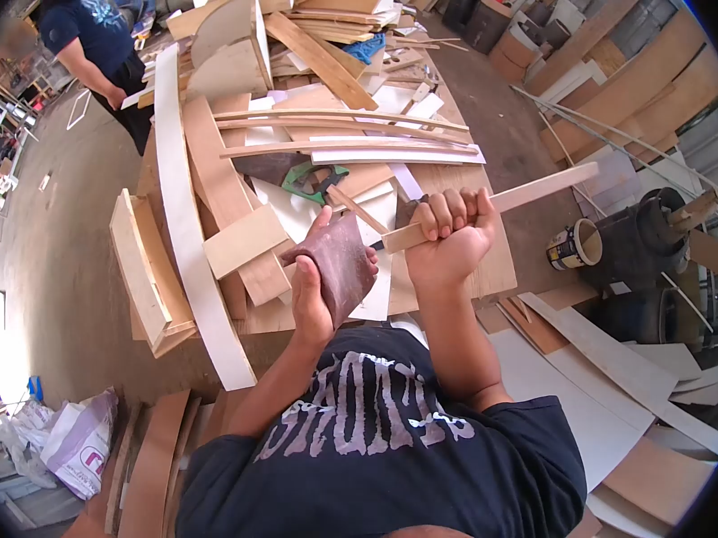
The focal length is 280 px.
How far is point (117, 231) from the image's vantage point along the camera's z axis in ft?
1.979

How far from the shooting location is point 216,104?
2.224ft

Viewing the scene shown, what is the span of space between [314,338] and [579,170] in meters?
0.473

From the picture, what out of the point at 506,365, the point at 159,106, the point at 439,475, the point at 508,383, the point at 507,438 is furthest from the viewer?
the point at 506,365

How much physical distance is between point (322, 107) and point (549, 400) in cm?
85.4

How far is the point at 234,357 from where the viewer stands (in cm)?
62.2

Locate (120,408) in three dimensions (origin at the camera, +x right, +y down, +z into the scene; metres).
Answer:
(-1.424, 0.874, 1.029)

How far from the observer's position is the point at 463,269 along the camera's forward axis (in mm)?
275

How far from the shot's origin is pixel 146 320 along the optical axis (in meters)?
0.572

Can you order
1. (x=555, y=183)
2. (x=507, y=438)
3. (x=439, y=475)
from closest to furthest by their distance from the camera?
1. (x=439, y=475)
2. (x=507, y=438)
3. (x=555, y=183)

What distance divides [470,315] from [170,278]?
755 millimetres

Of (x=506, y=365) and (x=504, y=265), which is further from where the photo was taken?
(x=506, y=365)

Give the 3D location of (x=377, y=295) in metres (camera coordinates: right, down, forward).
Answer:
(0.048, 0.067, 0.698)

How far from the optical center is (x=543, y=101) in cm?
174.2

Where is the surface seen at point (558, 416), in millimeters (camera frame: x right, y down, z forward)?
(264, 194, 251)

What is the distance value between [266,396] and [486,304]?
1.554 metres

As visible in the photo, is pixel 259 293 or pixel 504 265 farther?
pixel 504 265

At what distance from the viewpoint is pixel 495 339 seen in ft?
4.117

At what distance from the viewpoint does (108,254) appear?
1262 mm

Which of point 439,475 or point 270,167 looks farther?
point 270,167

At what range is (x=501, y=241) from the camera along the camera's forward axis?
808mm

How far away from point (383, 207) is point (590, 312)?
1685mm

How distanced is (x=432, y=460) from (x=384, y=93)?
3.272 feet
